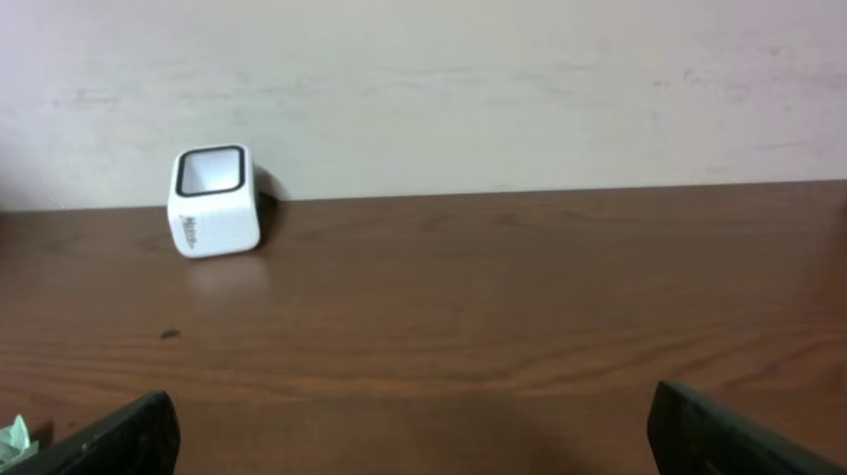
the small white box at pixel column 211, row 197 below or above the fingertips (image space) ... above
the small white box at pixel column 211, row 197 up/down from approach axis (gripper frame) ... down: 0.07 m
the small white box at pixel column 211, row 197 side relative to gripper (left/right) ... left
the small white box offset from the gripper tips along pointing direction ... 0.38 m
